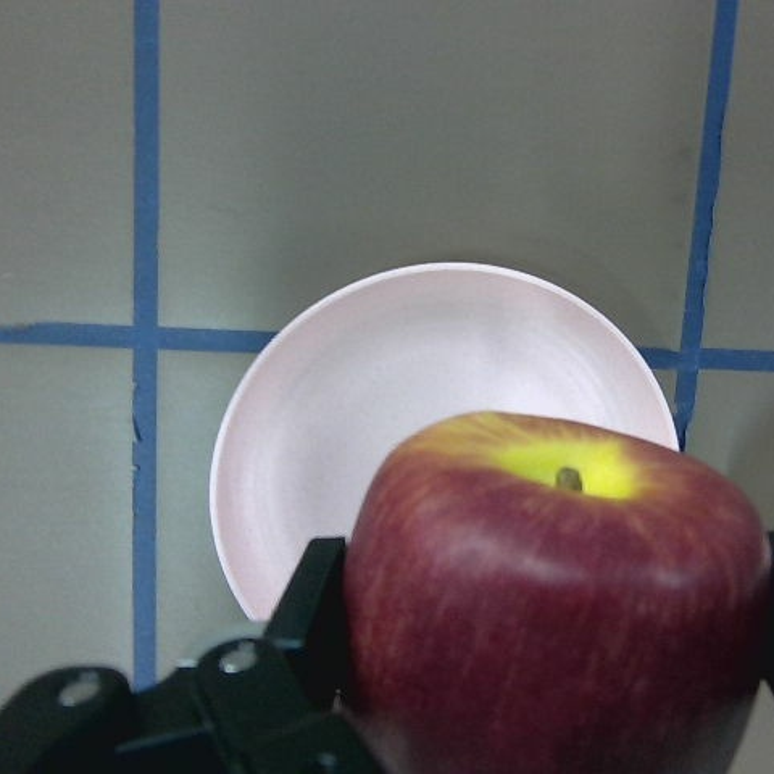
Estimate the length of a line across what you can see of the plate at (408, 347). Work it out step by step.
Physical span ≈ 17.7 cm
Opposite edges: (209, 491), (613, 324)
Apparent span = √((613 − 209)² + (491 − 324)²) = 437 px
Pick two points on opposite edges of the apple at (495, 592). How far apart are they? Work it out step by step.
Physical span ≈ 6.8 cm
Opposite edges: (344, 592), (766, 592)
Apparent span = 766 − 344 = 422 px
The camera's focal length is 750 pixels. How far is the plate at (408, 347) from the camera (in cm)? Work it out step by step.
Distance = focal length × physical span / apparent span = 750 × 17.7 / 437 = 30.4 cm
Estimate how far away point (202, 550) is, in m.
0.34
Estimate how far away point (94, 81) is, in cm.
30.2
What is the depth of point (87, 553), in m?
0.33
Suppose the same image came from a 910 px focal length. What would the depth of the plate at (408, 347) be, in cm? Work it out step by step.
Distance = focal length × physical span / apparent span = 910 × 17.7 / 437 = 36.9 cm
